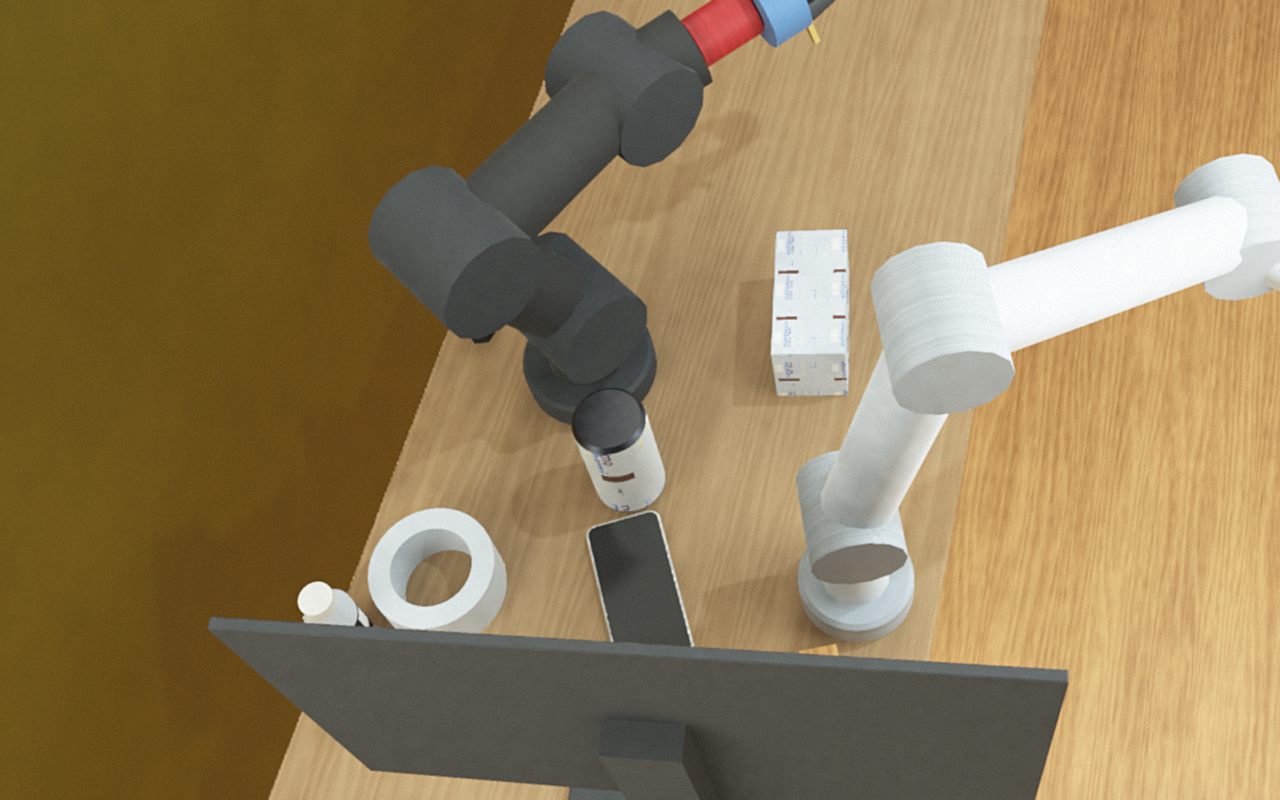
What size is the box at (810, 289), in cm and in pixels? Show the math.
Physical size ≈ 15.5 cm
Endpoints: (810, 231), (810, 394)
Size in pixels = 394 − 231 = 163 px
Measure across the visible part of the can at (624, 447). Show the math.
Physical size ≈ 6.3 cm
Endpoints: (584, 461), (653, 438)
Size in pixels = √((653 − 584)² + (461 − 438)²) = 73 px
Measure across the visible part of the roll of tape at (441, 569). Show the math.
Physical size ≈ 12.3 cm
Endpoints: (369, 565), (505, 573)
Size in pixels = √((505 − 369)² + (573 − 565)²) = 136 px
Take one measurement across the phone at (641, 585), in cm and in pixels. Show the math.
Physical size ≈ 7.0 cm
Endpoints: (600, 597), (675, 577)
Size in pixels = √((675 − 600)² + (597 − 577)²) = 78 px
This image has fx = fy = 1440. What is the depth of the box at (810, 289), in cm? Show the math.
Distance from the camera = focal length × physical size / size in pixels = 1440 × 15.5 / 163 = 136.9 cm
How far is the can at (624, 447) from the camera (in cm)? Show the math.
Distance from the camera = focal length × physical size / size in pixels = 1440 × 6.3 / 73 = 124.3 cm
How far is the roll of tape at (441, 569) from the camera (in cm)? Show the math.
Distance from the camera = focal length × physical size / size in pixels = 1440 × 12.3 / 136 = 130.2 cm
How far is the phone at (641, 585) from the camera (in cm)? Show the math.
Distance from the camera = focal length × physical size / size in pixels = 1440 × 7.0 / 78 = 129.2 cm
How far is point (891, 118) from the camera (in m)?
1.51
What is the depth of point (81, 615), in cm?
147.8
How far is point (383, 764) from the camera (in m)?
1.13
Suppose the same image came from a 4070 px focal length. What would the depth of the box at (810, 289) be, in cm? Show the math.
Distance from the camera = focal length × physical size / size in pixels = 4070 × 15.5 / 163 = 387.0 cm
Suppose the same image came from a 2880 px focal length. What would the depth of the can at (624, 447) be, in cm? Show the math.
Distance from the camera = focal length × physical size / size in pixels = 2880 × 6.3 / 73 = 248.5 cm
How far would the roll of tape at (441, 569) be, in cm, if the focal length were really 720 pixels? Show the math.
Distance from the camera = focal length × physical size / size in pixels = 720 × 12.3 / 136 = 65.1 cm
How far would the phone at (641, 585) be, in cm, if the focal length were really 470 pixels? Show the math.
Distance from the camera = focal length × physical size / size in pixels = 470 × 7.0 / 78 = 42.2 cm
